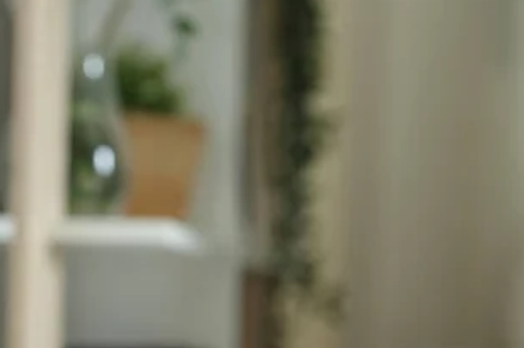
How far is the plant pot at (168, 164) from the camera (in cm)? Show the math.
Opposite edges: (163, 114), (163, 217)
Physical size: about 13.9 cm
Size in pixels = 217 - 114 = 103 px
Focal length: about 2240 px
Depth = focal length * physical size / size in pixels = 2240 * 13.9 / 103 = 302.3 cm
